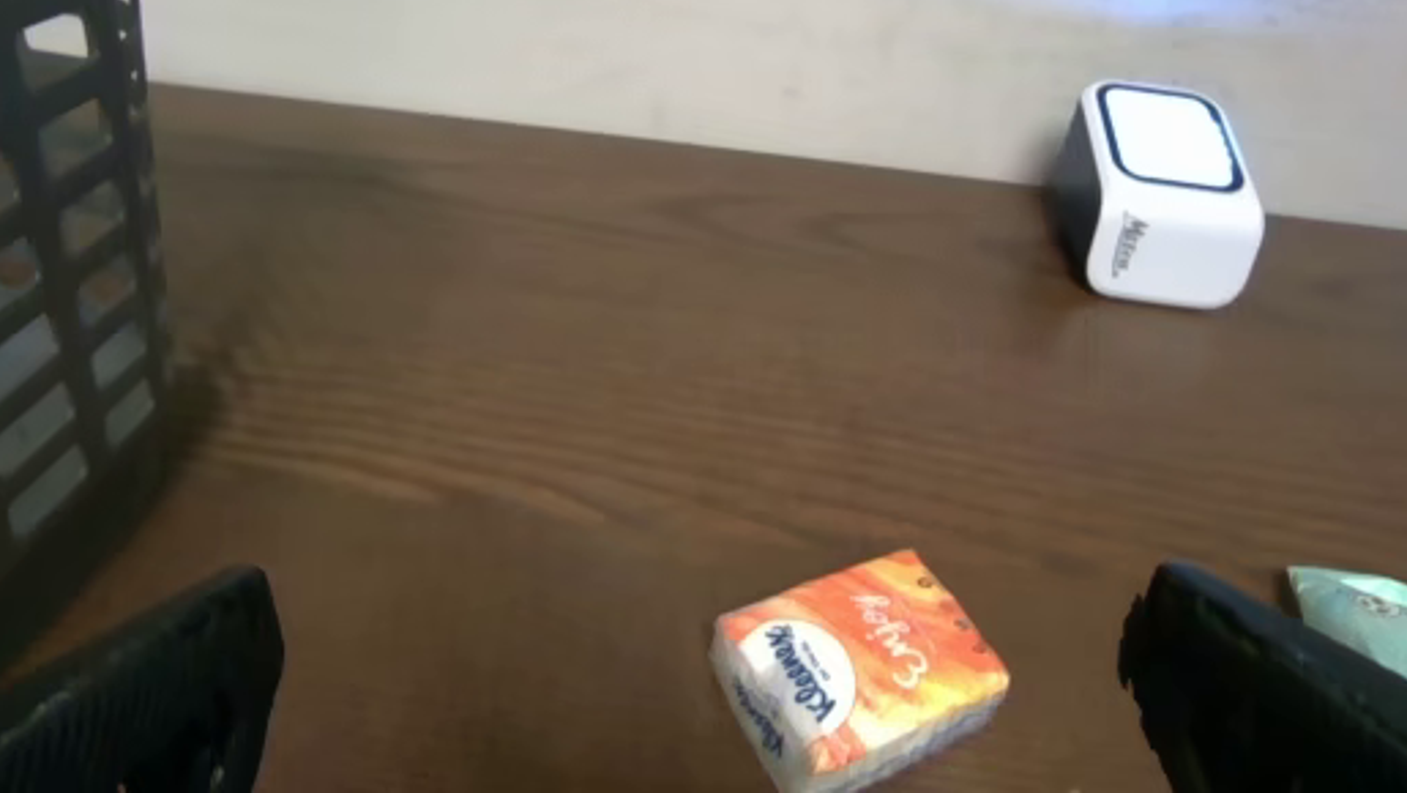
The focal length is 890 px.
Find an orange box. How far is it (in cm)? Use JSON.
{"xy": [859, 665], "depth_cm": 24.1}
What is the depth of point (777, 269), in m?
0.479
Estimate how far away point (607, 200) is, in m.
0.526
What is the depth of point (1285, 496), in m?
0.367
